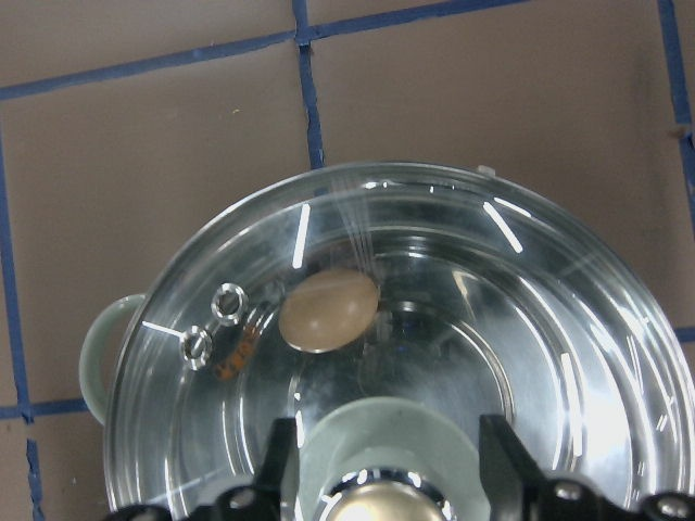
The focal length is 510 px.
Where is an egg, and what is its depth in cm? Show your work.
Pixel: (329, 308)
Edge pixels: (282, 333), (376, 286)
Span in the image = sqrt((376 - 282)**2 + (333 - 286)**2) = 105 px
True span ~ 5.8 cm
Distance from the camera = focal length * true span / span in the image = 510 * 5.8 / 105 = 28.2 cm
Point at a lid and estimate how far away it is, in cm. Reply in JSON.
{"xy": [521, 304], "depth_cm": 25.7}
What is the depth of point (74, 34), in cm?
37.5
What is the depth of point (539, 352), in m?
0.265
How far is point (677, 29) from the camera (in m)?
0.328
